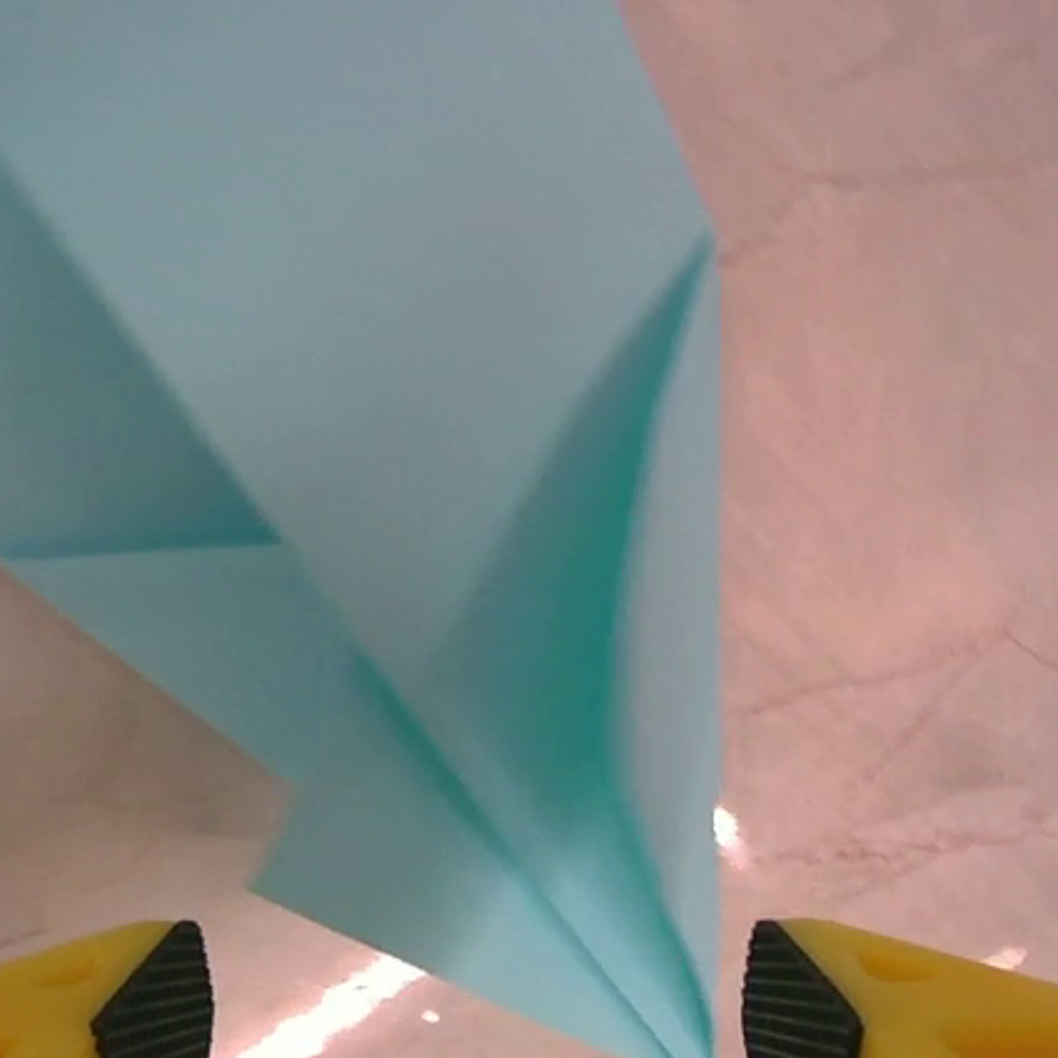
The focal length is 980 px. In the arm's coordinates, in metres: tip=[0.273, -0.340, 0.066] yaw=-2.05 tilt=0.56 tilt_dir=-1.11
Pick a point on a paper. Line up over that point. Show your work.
Paper: at (340, 295)
Spot straight below the gripper: (365, 859)
Offset right in the picture ≈ -0.004 m
Offset up in the picture ≈ 0.075 m
Picture right, in the arm's axes = (cos(yaw), sin(yaw)) = (cos(-2.05), sin(-2.05)) = (-0.461, -0.887)
Picture up, in the arm's axes = (-sin(yaw), cos(yaw)) = (0.887, -0.461)
Move = offset right * picture right + offset up * picture up = -0.004 * (-0.461, -0.887) + 0.075 * (0.887, -0.461) = (0.068, -0.031) m
Goal = tip + move = (0.273, -0.340) + (0.068, -0.031) = (0.341, -0.371) m
Length of the move = sqrt(0.068^2 + (-0.031)^2) = 0.075 m
Lined up to begin with (within 0.02 m)? 0.075 >= 0.02, so no
